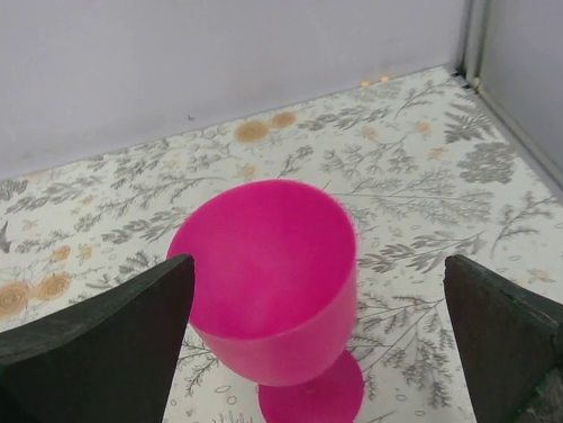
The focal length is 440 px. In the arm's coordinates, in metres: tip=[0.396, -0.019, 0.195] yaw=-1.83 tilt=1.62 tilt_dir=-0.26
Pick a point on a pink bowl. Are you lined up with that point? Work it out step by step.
Pink bowl: pixel (272, 243)
Spot straight below the gripper: (329, 318)
Error right in the picture ≈ -0.033 m
Error up in the picture ≈ 0.058 m
Picture right, in the arm's axes = (cos(yaw), sin(yaw)) = (cos(-1.83), sin(-1.83)) = (-0.256, -0.967)
Picture up, in the arm's axes = (-sin(yaw), cos(yaw)) = (0.967, -0.256)
Move = error right * picture right + error up * picture up = -0.033 * (-0.256, -0.967) + 0.058 * (0.967, -0.256) = (0.065, 0.017) m
New position = tip + move = (0.396, -0.019) + (0.065, 0.017) = (0.461, -0.002) m
Distance to move = sqrt(0.065^2 + 0.017^2) = 0.067 m
Lined up (within 0.02 m)? 0.067 >= 0.02, so no
